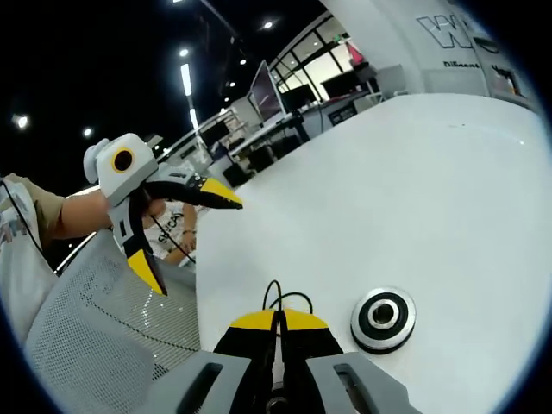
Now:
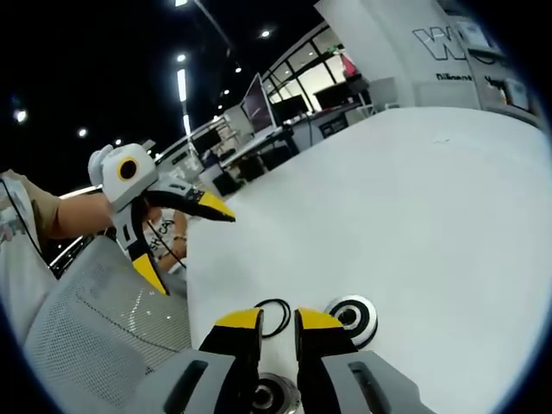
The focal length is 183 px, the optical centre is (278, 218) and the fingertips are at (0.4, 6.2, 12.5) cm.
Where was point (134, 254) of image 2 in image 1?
[130, 251]
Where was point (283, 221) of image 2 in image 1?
[296, 209]
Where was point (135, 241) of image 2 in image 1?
[132, 237]
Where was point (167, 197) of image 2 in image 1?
[168, 187]
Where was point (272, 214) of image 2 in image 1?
[285, 202]
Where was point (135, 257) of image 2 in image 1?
[130, 254]
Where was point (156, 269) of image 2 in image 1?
[152, 266]
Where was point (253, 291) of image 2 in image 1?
[264, 287]
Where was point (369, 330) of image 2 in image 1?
[407, 329]
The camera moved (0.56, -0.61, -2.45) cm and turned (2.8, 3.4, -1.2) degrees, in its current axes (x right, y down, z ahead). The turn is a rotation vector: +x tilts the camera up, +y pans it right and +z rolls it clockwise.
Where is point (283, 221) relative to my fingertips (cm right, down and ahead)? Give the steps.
Match in image 1: (296, 209)
Lens distortion: small
Corrected for the turn = (296, 209) rotated by (-2.8, -3.4, 1.2) degrees = (285, 218)
Shift in y = 218 - 221 = -3 px, too small to triangulate
Depth by eye ≈ 30.1 cm
Right of the camera = (x - centre x) * depth / focal length = (283 - 278) * 30.1 / 183 = 0.8 cm
Down from the camera = (y - centre y) * depth / focal length = (221 - 218) * 30.1 / 183 = 0.5 cm
Offset = (right, down, depth) - fingertips = (0.8, 0.5, 30.1) - (0.4, 6.2, 12.5) = (0.4, -5.7, 17.6) cm
Is that point where the fingertips would close? no
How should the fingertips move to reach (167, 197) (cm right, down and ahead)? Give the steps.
Match in image 1: (168, 187)
Lens distortion: too large to triangulate
Depth by eye ≈ 19.7 cm
Right of the camera ≈ -13.8 cm
Down from the camera ≈ -2.6 cm
Offset = (right, down, depth) - fingertips = (-13.8, -2.6, 19.7) - (0.4, 6.2, 12.5) = (-14.2, -8.8, 7.2) cm
Is that point where the fingertips would close? no
